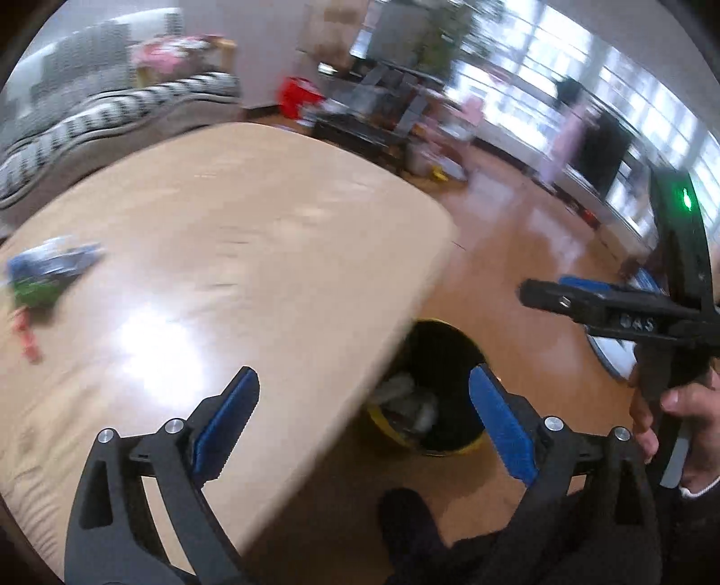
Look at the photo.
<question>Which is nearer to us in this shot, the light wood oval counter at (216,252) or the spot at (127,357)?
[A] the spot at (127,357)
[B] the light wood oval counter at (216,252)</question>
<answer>[A] the spot at (127,357)</answer>
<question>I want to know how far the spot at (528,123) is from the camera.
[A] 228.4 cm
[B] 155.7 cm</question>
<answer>[A] 228.4 cm</answer>
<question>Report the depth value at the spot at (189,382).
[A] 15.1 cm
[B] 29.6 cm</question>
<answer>[A] 15.1 cm</answer>
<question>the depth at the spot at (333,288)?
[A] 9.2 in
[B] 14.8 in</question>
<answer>[A] 9.2 in</answer>
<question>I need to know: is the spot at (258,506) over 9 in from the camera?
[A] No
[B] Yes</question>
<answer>[A] No</answer>
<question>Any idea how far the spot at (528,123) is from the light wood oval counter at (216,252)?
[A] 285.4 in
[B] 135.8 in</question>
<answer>[B] 135.8 in</answer>
